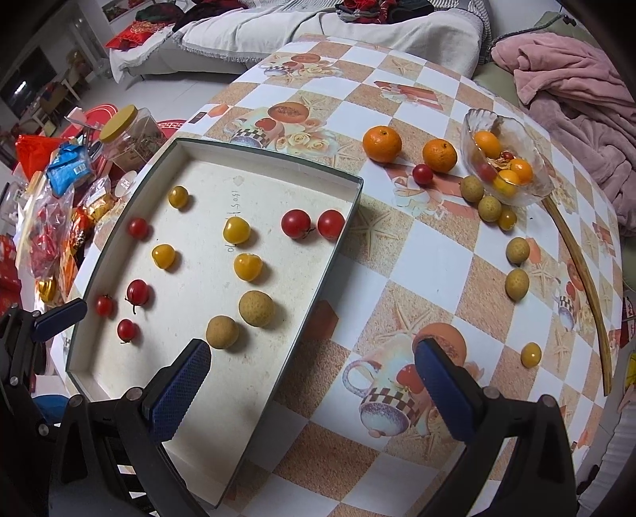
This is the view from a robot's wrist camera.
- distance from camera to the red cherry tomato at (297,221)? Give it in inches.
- ~7.3 inches
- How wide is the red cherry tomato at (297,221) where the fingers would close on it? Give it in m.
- ~0.023 meters
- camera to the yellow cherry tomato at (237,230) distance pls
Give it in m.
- ~0.186 meters
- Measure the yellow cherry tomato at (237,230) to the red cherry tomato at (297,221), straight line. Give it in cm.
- ~4.8 centimeters
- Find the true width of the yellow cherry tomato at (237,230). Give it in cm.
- ~2.3 centimeters
